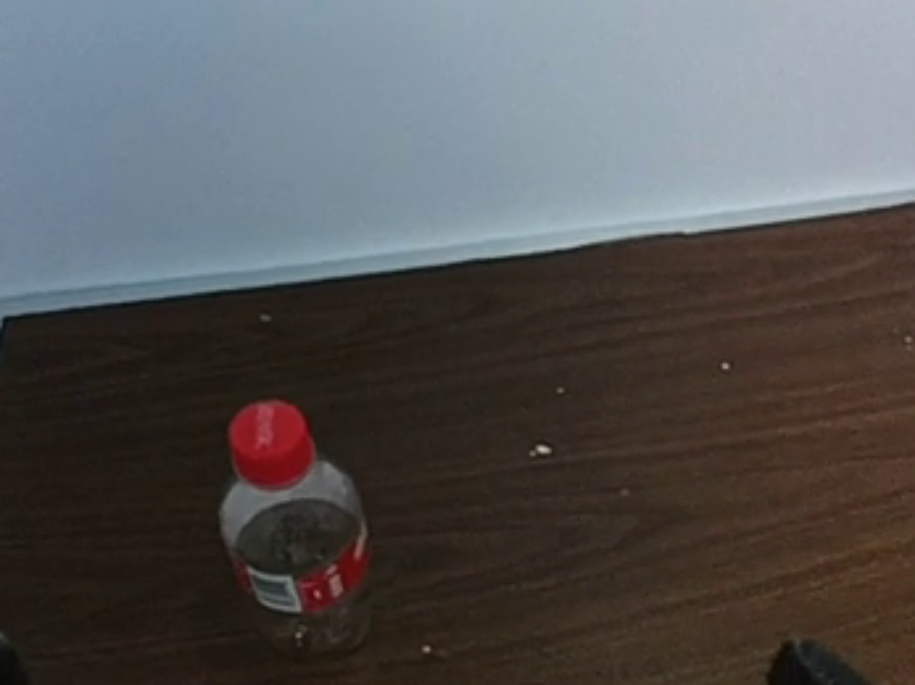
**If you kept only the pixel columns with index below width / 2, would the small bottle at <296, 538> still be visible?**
yes

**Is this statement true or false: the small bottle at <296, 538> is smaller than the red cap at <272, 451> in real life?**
false

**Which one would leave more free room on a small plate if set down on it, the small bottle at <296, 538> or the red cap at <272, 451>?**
the red cap

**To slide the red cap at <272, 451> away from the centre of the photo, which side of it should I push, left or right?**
right

